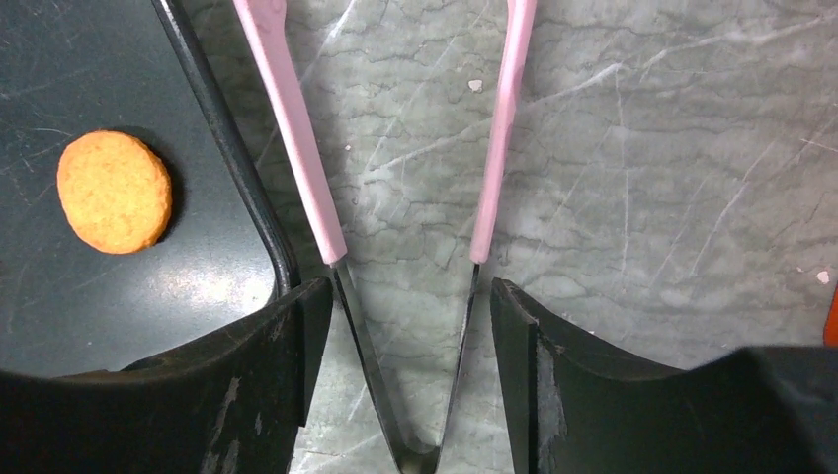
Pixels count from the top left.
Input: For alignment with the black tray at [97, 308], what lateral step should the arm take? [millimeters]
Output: Left by 123 millimeters
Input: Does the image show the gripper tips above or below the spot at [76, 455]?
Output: Above
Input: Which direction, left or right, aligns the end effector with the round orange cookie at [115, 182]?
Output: Left
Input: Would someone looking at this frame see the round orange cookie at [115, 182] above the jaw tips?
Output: Yes
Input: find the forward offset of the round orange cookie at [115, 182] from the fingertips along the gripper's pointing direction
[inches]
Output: Approx. 1.1 inches
